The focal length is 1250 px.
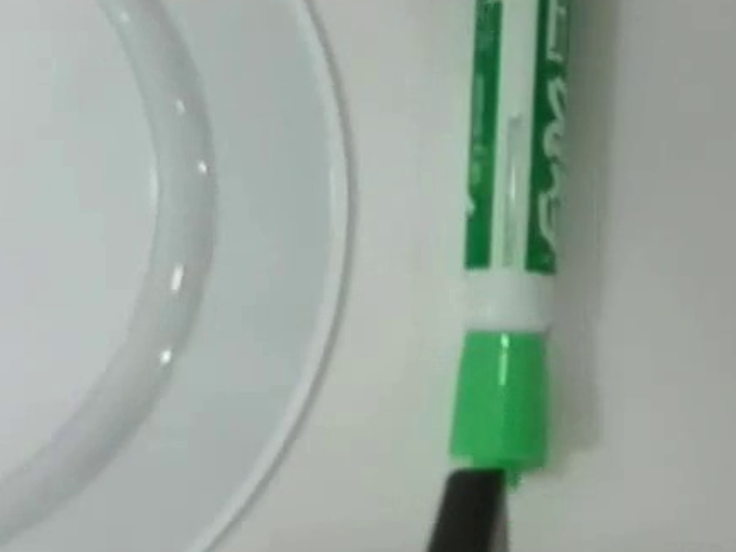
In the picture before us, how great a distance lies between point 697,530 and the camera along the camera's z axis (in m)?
0.228

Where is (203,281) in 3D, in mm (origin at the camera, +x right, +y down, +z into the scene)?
(-29, 1, 237)

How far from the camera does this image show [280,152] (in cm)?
23.9

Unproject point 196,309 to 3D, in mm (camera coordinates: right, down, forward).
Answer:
(-30, 6, 237)

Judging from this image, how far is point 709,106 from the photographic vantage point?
235 mm

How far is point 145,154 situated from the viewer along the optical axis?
0.783 ft

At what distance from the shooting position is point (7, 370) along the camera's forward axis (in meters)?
0.237

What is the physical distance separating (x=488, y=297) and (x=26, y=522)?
3.59 inches

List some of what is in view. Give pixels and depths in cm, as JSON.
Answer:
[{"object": "marker", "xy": [517, 118], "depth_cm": 22.5}]

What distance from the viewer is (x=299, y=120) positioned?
240mm

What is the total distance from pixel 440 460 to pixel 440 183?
52 mm

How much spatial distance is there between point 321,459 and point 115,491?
3.7 cm

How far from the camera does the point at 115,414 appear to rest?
23.5cm

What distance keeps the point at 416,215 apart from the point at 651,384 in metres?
0.054

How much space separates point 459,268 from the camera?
0.237 m
